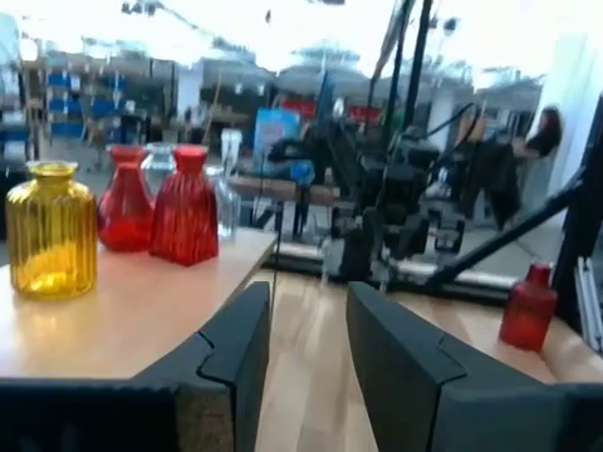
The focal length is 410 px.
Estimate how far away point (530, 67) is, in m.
3.658
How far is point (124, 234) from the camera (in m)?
0.398
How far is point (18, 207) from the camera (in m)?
0.273
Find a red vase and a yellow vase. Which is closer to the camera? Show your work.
Red vase: at (186, 214), depth ≈ 39.2 cm
Yellow vase: at (52, 220), depth ≈ 27.9 cm
Comparison: 27.9 < 39.2
Closer: yellow vase
